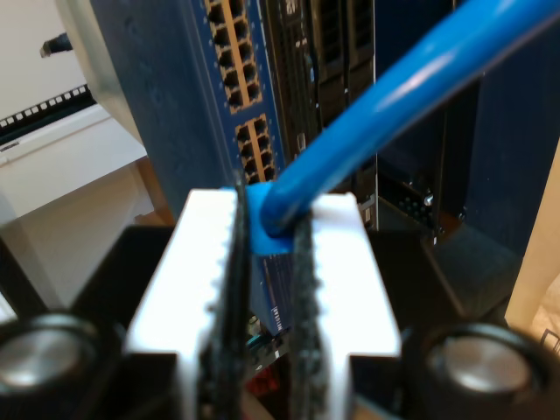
**Question:** What is the distance between the camera and point (169, 108) (centimeters)? Write numbers in words.
**Answer:** Forty-five centimetres.

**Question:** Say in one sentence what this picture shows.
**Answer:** A gripper holds a blue cable in front of rack-mounted equipment with rows of network ports.

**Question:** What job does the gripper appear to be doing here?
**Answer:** Handling a blue cable near network equipment

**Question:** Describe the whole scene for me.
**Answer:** A gripper with white and black fingers holds a thick-looking blue cable close to the camera. Behind it is blue and black rack equipment with rows of ports, seen at a tilt. Pale surfaces are visible to the left, and the end of a dark cable shows near the upper left edge.

**Question:** What distance is point (540, 273) from the camera at (centimeters)? Write numbers in words.
**Answer:** Fifty-two centimetres.

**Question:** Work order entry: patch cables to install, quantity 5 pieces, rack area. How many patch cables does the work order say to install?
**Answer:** The work order says to install 5 patch cables.

**Question:** How far from the camera would you say the spot @ (188, 105) is (centimeters)? Write numbers in words.
**Answer:** Forty centimetres.

